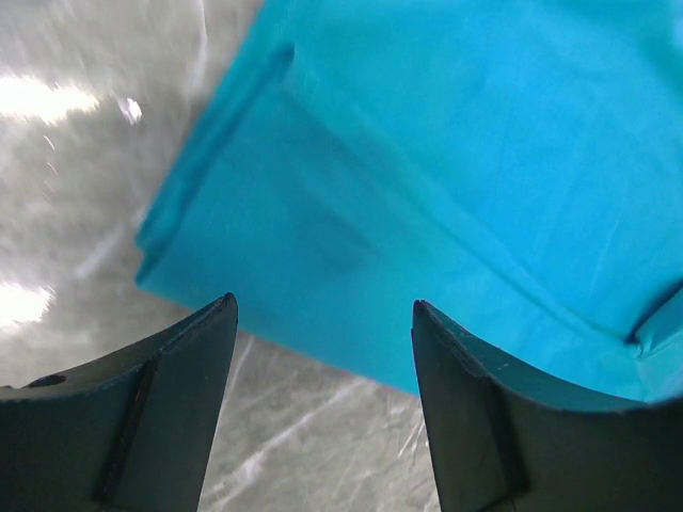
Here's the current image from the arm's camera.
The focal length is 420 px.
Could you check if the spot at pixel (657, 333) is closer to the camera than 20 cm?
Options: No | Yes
No
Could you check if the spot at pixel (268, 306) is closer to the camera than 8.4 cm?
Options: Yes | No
No
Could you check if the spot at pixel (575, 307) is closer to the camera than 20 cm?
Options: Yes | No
No
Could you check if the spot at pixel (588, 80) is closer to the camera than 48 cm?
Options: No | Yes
Yes
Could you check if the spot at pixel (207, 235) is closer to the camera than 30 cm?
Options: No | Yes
Yes
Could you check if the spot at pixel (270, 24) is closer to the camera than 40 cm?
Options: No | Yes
Yes
